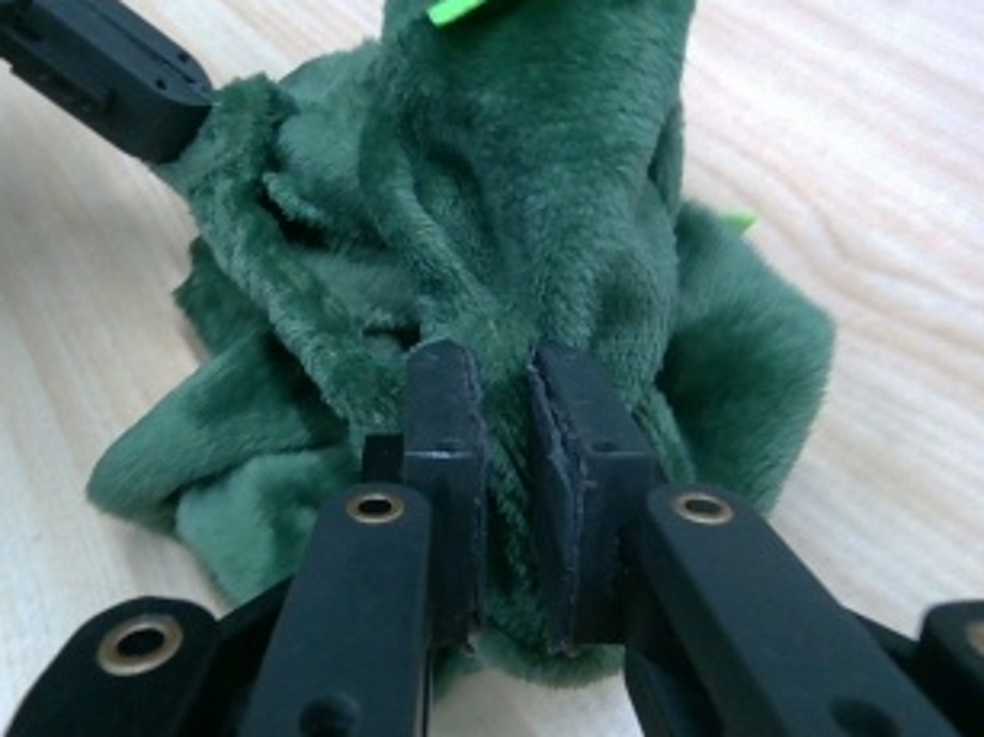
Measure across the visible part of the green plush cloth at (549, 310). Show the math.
Real size ≈ 12.8 cm
Edges: (203, 233), (826, 373)
Size in the image = √((826 − 203)² + (373 − 233)²) = 639 px
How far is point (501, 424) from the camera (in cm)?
9.6
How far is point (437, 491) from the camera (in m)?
0.076
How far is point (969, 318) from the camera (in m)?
0.175
